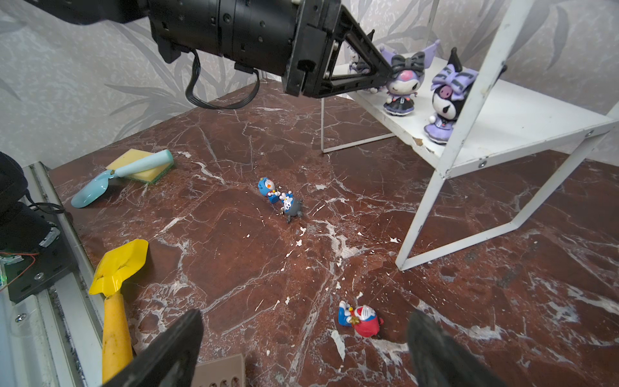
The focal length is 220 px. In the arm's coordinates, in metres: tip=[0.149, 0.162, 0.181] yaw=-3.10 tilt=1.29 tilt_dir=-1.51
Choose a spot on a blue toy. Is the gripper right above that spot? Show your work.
Blue toy: pixel (267, 190)
Spot straight below the gripper: below the picture
Gap right in the picture ≈ -0.068 m
Gap up in the picture ≈ 0.257 m
Picture right, in the arm's axes = (cos(yaw), sin(yaw)) = (cos(-3.10), sin(-3.10)) = (-0.999, -0.042)
Picture up, in the arm's axes = (-sin(yaw), cos(yaw)) = (0.042, -0.999)
Move = gap right × picture right + gap up × picture up = -0.068 × (-0.999, -0.042) + 0.257 × (0.042, -0.999) = (0.079, -0.254) m
Target = tip + move = (0.149, 0.162) + (0.079, -0.254) = (0.228, -0.092) m
Length of the move = √(0.079² + (-0.254)²) = 0.266 m
Lined up (within 0.02 m)? 0.266 ≥ 0.02, so no
